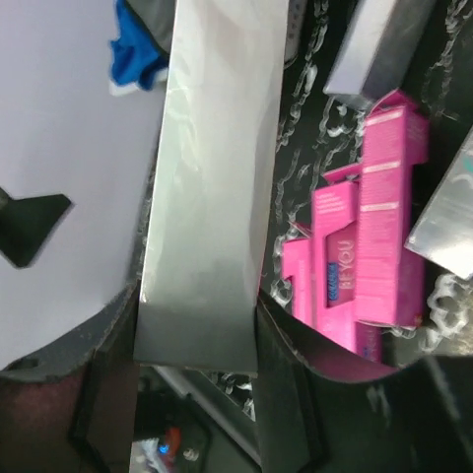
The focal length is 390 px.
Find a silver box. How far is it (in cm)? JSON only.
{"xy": [207, 236], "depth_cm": 12.2}
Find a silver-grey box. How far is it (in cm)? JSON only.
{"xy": [384, 33], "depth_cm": 29.0}
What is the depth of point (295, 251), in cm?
34.0
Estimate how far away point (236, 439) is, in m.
0.427
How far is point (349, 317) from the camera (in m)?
0.292
